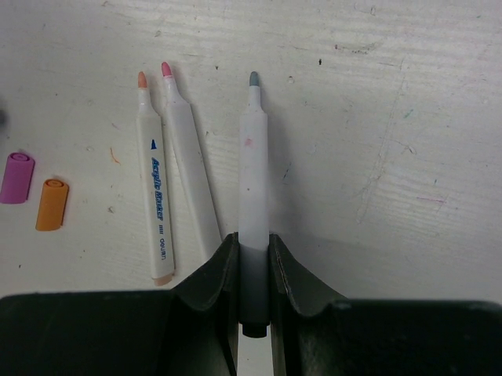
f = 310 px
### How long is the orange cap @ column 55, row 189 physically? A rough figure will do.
About 3 centimeters.

